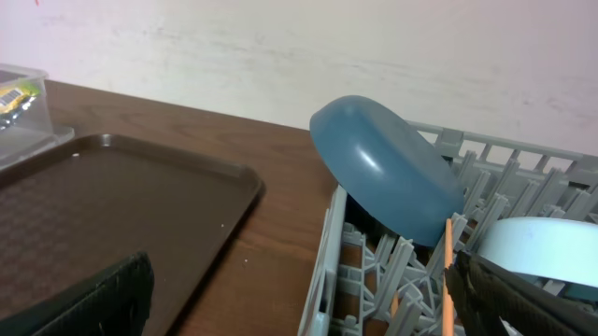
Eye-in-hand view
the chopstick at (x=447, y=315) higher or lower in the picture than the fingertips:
lower
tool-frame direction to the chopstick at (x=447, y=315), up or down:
down
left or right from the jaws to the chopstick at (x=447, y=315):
right
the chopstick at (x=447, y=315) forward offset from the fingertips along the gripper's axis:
81 mm
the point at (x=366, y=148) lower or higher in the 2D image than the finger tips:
higher
